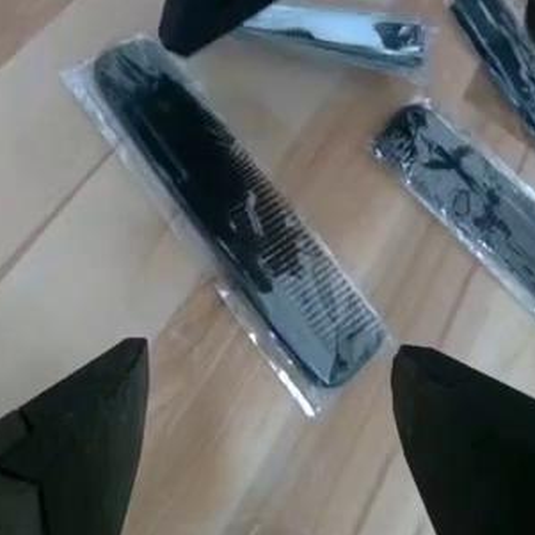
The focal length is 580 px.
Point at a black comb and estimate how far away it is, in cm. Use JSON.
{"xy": [279, 269], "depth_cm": 17.9}
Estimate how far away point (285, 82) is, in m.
0.203
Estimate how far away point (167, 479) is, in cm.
15.1
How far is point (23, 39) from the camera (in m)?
0.182
